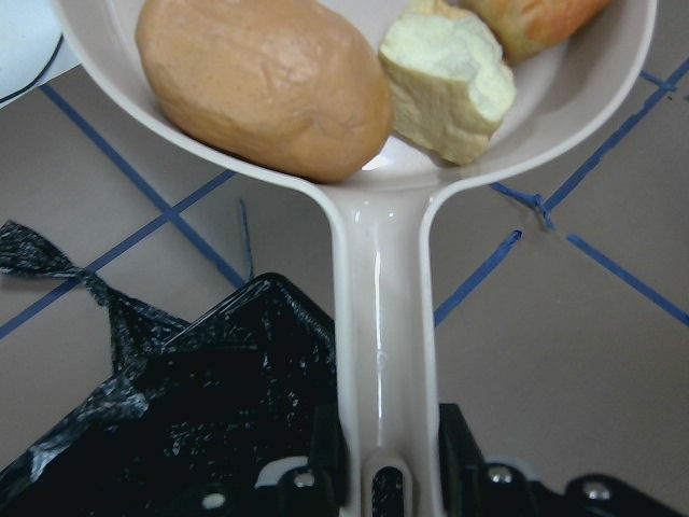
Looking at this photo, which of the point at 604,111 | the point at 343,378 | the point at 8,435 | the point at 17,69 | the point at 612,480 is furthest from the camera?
the point at 17,69

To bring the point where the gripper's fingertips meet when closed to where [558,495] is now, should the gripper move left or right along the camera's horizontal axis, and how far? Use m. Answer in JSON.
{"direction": "right", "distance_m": 0.035}

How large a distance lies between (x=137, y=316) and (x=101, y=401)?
0.461 feet

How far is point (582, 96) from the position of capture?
7.10 inches

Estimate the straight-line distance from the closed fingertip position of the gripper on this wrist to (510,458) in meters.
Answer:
0.24

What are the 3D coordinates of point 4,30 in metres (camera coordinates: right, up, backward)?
(-0.405, 0.272, -0.586)

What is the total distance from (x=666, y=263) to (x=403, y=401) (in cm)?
39.4

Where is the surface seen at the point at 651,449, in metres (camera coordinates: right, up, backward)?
(0.219, -0.136, -0.358)

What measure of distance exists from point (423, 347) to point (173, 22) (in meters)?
0.13

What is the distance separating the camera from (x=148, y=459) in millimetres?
290

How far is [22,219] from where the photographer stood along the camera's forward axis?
45.3 cm

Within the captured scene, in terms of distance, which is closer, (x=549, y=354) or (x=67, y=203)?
(x=549, y=354)

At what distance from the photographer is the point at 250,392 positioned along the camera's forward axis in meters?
0.31

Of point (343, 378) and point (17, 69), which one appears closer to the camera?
point (343, 378)

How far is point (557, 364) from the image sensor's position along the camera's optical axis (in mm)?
389

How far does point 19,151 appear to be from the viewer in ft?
1.61

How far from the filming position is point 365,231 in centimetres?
15.3

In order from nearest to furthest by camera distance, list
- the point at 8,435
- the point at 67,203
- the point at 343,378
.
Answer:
the point at 343,378 < the point at 8,435 < the point at 67,203

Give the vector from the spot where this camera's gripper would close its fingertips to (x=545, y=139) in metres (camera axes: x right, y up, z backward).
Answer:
(0.056, 0.099, -0.013)

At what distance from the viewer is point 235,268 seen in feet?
1.41

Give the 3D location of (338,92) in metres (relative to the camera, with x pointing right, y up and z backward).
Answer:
(-0.003, 0.054, -0.160)

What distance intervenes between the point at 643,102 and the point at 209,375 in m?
0.52

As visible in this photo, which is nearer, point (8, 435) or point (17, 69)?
point (8, 435)

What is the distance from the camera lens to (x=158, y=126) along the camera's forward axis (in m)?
0.15

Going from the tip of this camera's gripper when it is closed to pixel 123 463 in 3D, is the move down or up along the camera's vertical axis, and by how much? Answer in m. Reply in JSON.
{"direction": "down", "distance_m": 0.058}

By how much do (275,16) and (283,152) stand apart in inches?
1.62

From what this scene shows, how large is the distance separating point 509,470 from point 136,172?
1.500 ft
